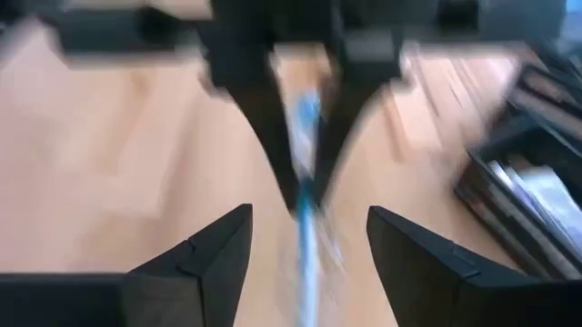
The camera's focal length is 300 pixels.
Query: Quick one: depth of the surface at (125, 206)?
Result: I'd say 225 mm.
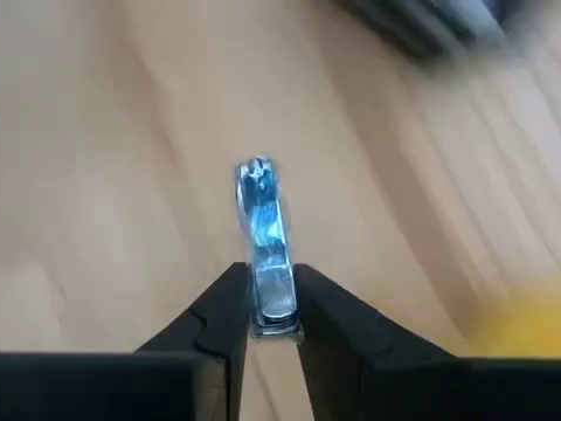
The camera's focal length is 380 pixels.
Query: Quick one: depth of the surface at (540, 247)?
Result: I'd say 260 mm.
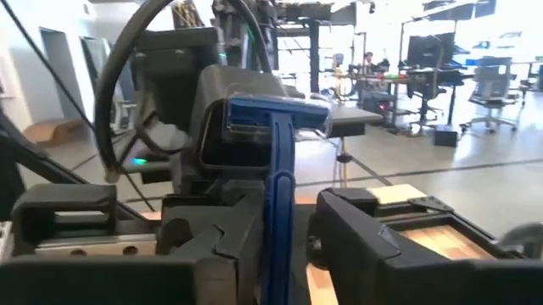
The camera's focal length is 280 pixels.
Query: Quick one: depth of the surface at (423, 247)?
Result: I'd say 63 mm.
